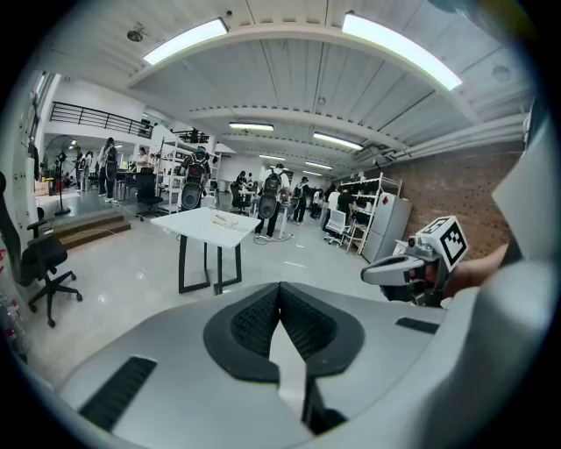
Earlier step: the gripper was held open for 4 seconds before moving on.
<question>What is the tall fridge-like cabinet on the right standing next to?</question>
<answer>It stands next to a white shelving rack.</answer>
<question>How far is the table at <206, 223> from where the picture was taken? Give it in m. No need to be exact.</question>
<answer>1.0</answer>
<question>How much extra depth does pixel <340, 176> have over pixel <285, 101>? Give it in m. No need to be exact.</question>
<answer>3.1</answer>
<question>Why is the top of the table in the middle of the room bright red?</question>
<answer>It isn't red; the tabletop is white.</answer>
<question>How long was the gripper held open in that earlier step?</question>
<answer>It was held open for 4 seconds.</answer>
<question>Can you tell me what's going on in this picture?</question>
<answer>A gripper is seen up close in a bright, open workshop where several people stand in the background, with a white table, office chairs and shelving around the room.</answer>
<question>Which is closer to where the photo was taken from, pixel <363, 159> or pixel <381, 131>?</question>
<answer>pixel <381, 131></answer>
